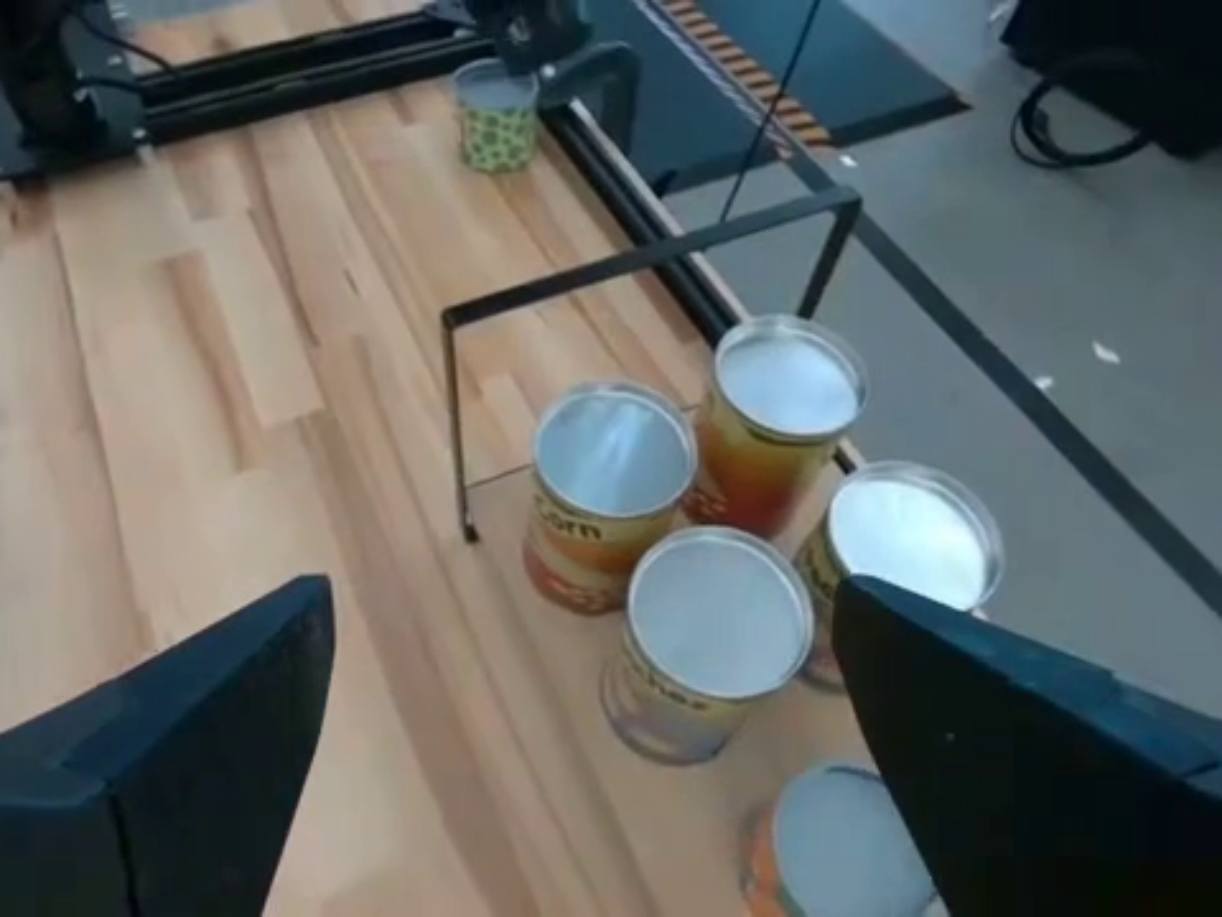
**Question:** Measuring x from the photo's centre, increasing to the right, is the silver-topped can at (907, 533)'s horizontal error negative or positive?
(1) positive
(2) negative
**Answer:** (1)

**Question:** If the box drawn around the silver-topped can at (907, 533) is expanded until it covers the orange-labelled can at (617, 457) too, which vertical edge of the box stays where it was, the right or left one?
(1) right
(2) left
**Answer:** (1)

